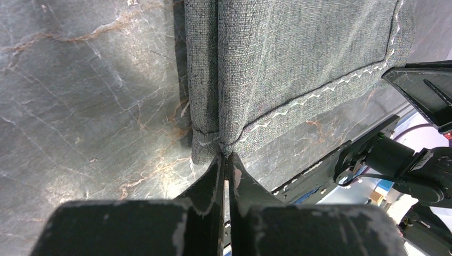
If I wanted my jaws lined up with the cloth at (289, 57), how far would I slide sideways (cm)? Maybe 4.7 cm to the right.
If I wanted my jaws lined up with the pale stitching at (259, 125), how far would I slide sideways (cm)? Maybe 2.5 cm to the right.
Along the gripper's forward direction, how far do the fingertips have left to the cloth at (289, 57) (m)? I'd say 0.067 m.
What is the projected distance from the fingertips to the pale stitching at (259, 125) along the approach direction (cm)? 3.4 cm in the pointing direction.
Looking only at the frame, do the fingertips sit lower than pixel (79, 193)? No.
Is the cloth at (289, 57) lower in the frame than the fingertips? No.
